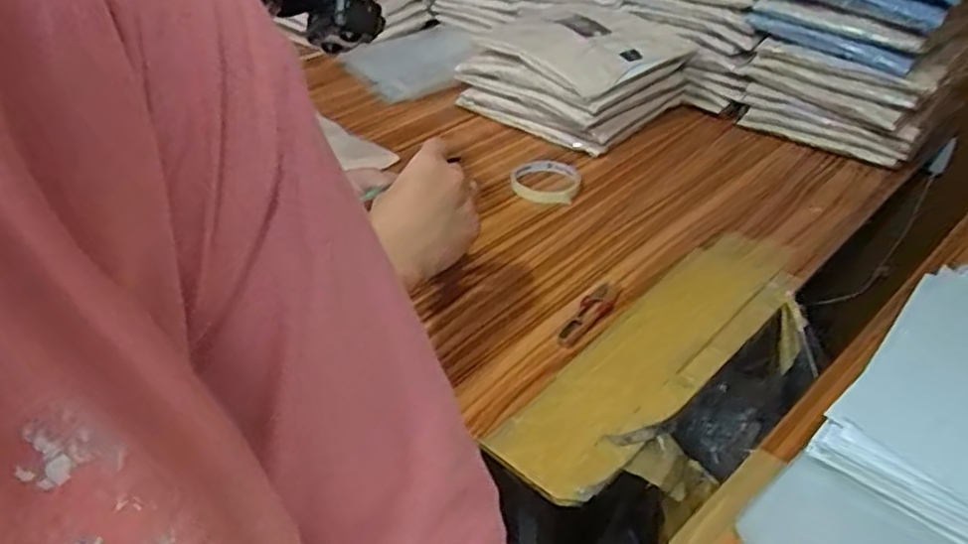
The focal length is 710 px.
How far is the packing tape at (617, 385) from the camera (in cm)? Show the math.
Endpoints: (526, 479), (782, 247)
Physical span ≈ 31.1 cm
Span in pixels = √((782 − 526)² + (479 − 247)²) = 345 px
Distance = focal length × physical span ÷ span in pixels = 710 × 31.1 ÷ 345 = 64.0 cm
